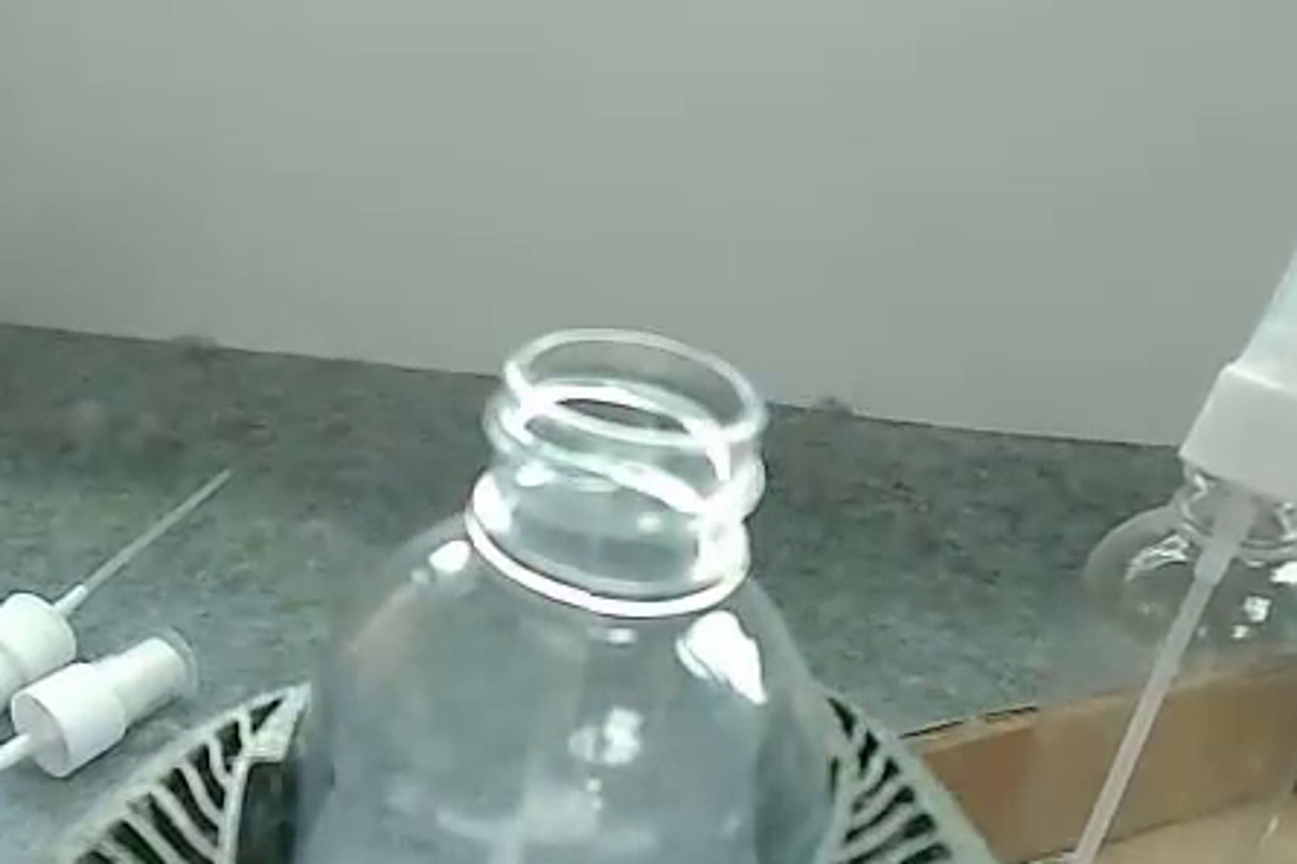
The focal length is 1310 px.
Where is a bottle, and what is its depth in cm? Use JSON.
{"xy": [571, 743], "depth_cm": 10.8}
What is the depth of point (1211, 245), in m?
0.404
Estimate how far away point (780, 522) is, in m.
0.400
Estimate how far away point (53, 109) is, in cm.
49.2
